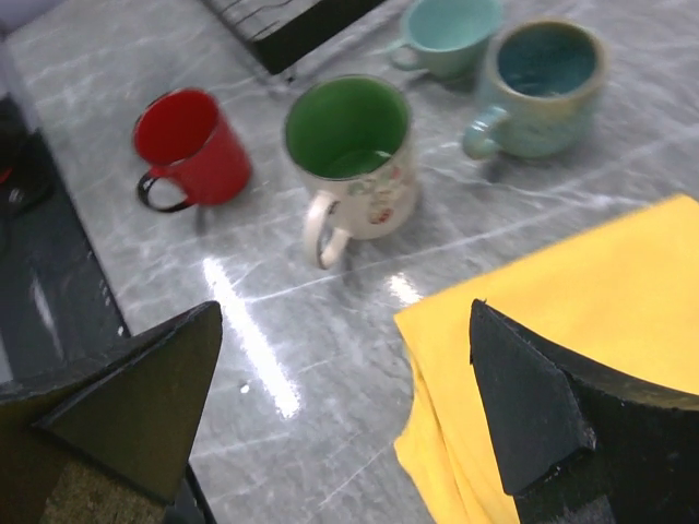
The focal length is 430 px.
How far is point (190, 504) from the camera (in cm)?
35.3
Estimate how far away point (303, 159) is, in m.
0.369
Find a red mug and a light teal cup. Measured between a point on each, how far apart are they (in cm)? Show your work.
Red mug: at (186, 139), depth ≈ 44.9 cm
Light teal cup: at (448, 33), depth ≈ 46.2 cm
Difference in the image plane ≈ 30.3 cm
Depth difference = 46.2 - 44.9 = 1.3 cm
Straight-line distance = √(difference in the image plane² + depth difference²) = √(30.3² + 1.3²) = 30.3 cm
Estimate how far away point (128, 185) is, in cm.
49.4
